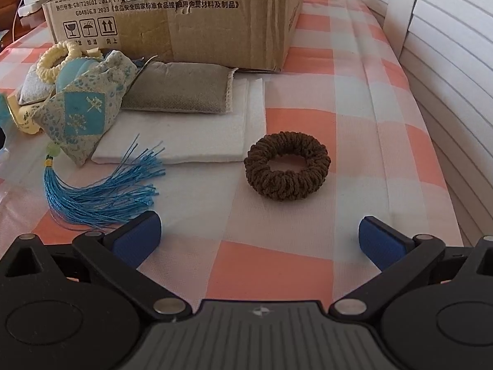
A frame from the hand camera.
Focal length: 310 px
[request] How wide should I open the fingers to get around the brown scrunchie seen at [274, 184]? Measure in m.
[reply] 0.046
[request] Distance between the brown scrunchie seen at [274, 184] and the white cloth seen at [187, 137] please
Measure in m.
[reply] 0.071
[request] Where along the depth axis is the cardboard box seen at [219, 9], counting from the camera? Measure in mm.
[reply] 226
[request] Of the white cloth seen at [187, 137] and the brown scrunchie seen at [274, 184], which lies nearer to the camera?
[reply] brown scrunchie
